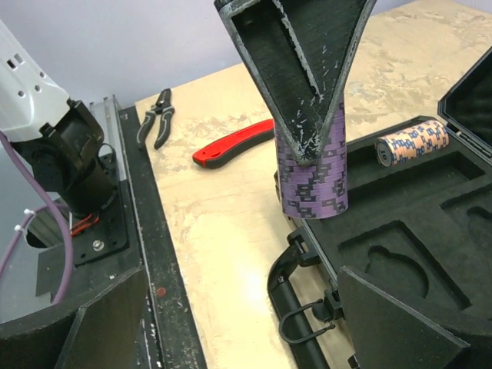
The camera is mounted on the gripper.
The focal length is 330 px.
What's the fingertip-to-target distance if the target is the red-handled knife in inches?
14.0 inches
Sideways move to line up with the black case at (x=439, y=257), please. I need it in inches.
right: 6.6 inches
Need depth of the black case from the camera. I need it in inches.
11.1 inches
